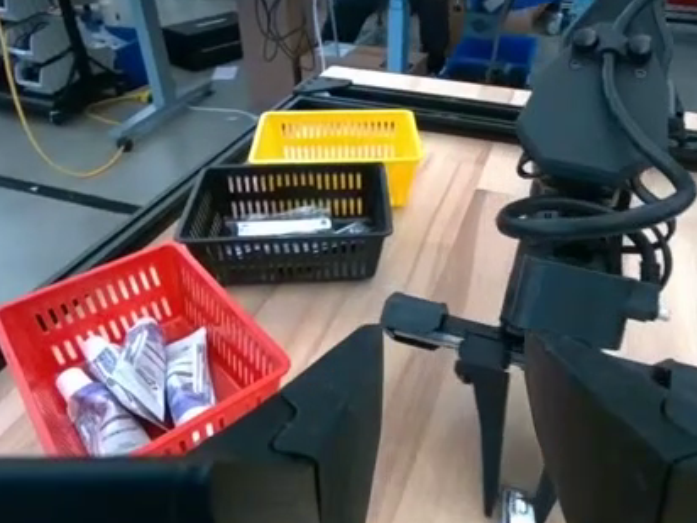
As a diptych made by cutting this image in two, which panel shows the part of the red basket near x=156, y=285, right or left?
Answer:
left
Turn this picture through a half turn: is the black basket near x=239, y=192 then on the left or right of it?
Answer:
right
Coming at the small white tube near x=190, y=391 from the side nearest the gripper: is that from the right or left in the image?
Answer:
right
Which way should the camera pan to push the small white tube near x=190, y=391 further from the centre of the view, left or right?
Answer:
right
